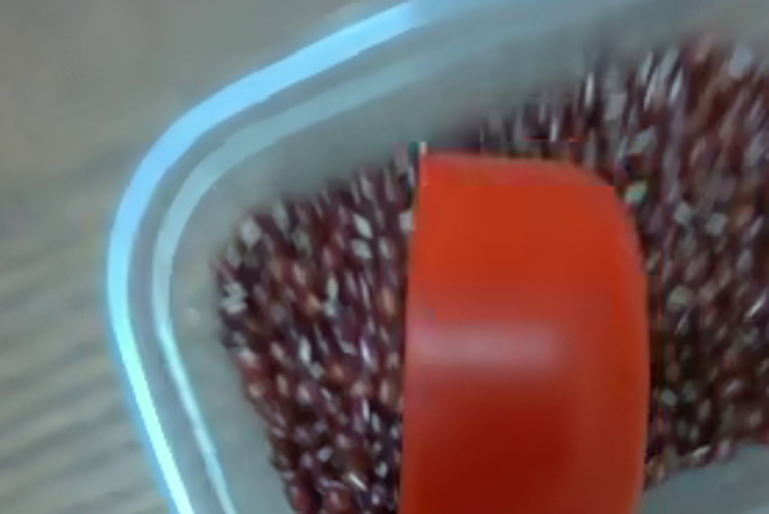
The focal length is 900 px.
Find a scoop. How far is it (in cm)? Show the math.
Position in the image: (526, 301)
Endpoints: (403, 448), (642, 462)
Apparent span = sqrt((642 - 403)^2 + (462 - 448)^2) = 239 px
Actual span ≈ 2.9 cm
Distance from the camera = focal length * actual span / apparent span = 900 * 2.9 / 239 = 10.9 cm
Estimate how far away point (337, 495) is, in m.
0.195
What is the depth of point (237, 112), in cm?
16.0
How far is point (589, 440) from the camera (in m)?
0.103
